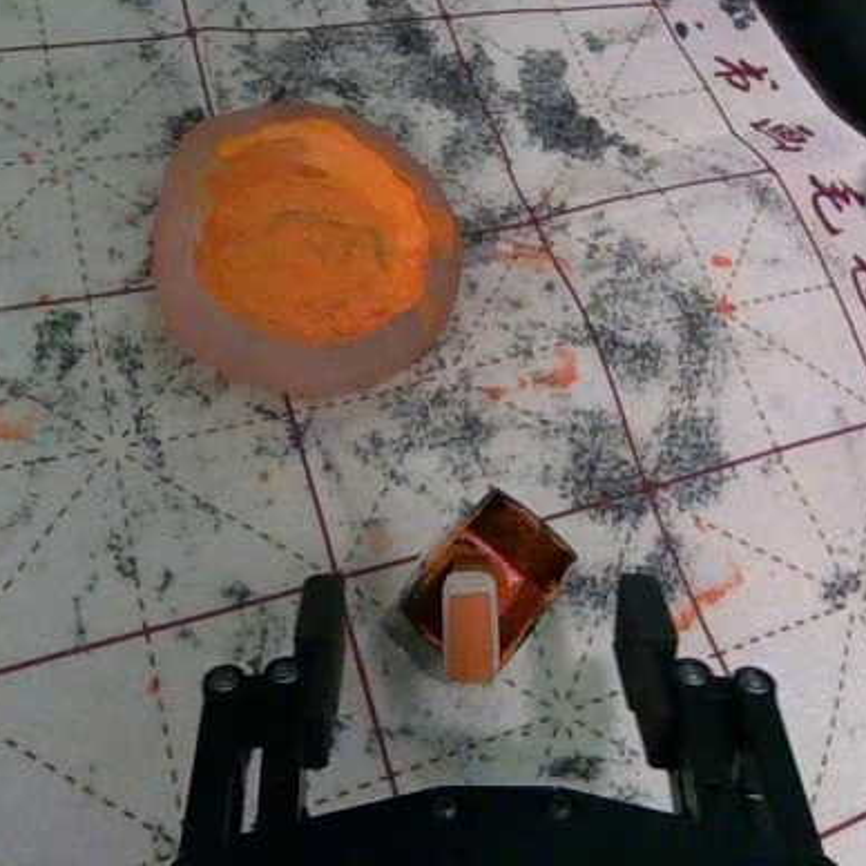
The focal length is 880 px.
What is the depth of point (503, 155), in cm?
31.7
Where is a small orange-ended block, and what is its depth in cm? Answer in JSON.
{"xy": [469, 592], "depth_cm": 18.2}
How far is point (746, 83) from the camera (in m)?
0.363
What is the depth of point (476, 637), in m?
0.182
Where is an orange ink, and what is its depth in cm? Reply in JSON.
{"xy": [315, 242], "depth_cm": 26.9}
